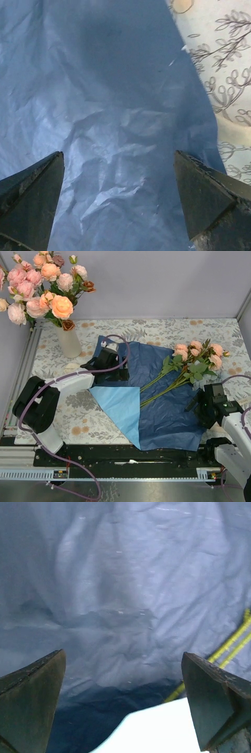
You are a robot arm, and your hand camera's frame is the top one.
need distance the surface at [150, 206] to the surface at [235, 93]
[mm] I'd say 117 mm.
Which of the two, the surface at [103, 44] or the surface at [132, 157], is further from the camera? That's the surface at [132, 157].
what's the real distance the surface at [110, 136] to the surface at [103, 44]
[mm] That's roughly 68 mm.
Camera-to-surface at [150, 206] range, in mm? The surface at [150, 206] sits about 197 mm away.
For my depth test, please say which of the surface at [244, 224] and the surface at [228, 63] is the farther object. My answer is the surface at [228, 63].
